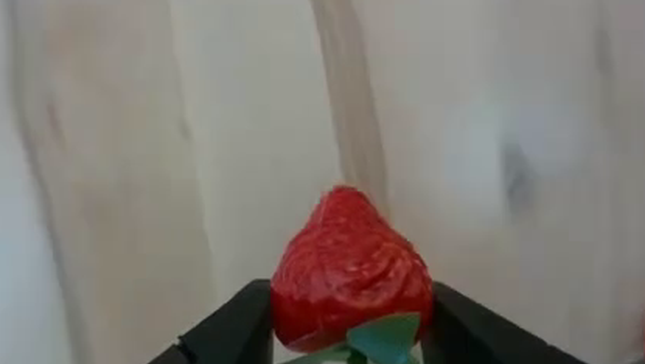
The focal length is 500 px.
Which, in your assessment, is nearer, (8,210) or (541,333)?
(541,333)

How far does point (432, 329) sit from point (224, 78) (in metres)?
0.10

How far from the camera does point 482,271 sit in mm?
142

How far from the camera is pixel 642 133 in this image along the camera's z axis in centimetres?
13.9

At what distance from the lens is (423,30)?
14.7 cm

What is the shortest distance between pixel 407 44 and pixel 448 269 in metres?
0.07

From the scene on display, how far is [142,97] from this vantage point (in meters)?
0.16

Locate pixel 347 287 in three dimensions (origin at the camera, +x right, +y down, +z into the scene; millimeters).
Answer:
(4, 19, 90)

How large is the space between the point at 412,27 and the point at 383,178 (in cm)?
4.4

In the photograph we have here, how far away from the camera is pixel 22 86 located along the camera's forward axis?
161 millimetres

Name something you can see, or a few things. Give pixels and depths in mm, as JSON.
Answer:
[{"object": "strawberry", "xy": [350, 273], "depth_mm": 92}]

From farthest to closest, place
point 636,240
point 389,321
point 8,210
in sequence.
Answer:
point 8,210
point 636,240
point 389,321

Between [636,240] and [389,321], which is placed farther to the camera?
[636,240]

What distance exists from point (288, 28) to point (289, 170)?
0.04 meters

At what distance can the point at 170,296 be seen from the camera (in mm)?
152

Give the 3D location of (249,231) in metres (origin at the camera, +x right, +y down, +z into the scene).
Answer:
(-0.022, 0.015, 0.150)

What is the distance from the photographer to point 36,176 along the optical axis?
159mm

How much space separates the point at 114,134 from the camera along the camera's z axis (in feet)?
0.51
